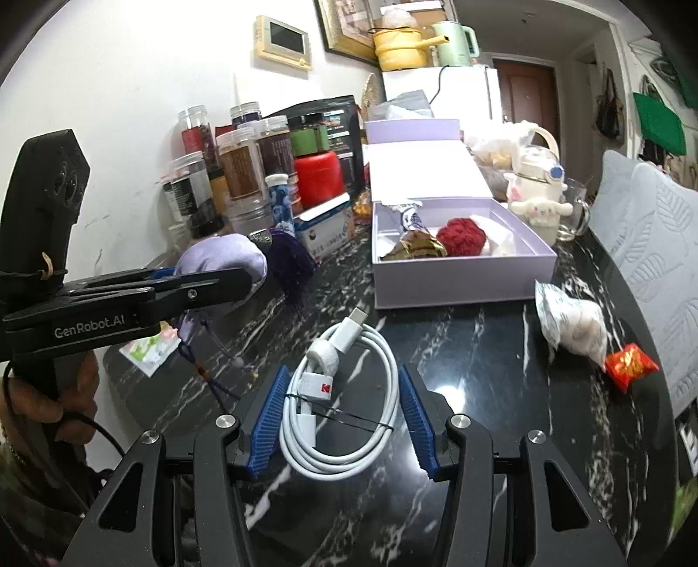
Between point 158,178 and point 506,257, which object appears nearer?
point 506,257

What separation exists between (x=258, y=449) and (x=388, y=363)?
7.4cm

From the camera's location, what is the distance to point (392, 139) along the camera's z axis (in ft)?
1.762

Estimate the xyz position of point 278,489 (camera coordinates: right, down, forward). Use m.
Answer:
(-0.047, 0.138, 0.154)

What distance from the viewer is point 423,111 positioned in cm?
59.0

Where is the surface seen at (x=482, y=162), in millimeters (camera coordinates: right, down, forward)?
(321, -312, 505)

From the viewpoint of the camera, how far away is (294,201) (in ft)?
1.356

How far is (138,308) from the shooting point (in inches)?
3.20

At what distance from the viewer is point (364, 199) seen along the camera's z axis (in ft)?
1.700

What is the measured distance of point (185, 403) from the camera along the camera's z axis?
0.225m

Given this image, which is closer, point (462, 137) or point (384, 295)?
point (384, 295)

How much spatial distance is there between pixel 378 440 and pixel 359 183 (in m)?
0.553

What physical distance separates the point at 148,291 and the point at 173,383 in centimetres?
22.5

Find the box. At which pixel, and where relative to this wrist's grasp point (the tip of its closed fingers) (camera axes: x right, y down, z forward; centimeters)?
[463, 279], offset (12.7, -5.6, 13.9)

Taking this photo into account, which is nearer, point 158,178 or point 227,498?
point 227,498

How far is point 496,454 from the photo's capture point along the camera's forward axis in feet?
0.200

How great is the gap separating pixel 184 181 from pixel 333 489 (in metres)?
0.403

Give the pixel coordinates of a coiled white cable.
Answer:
[345,393]

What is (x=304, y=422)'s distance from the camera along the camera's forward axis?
10.3cm
